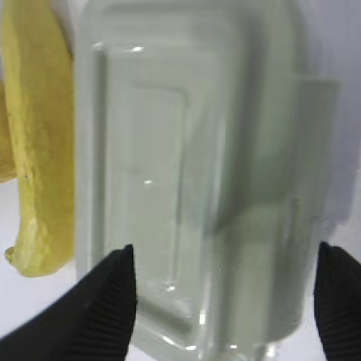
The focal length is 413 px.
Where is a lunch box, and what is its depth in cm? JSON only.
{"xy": [192, 186], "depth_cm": 13.6}
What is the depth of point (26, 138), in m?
0.239
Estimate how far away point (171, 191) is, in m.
0.143
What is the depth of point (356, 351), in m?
0.090
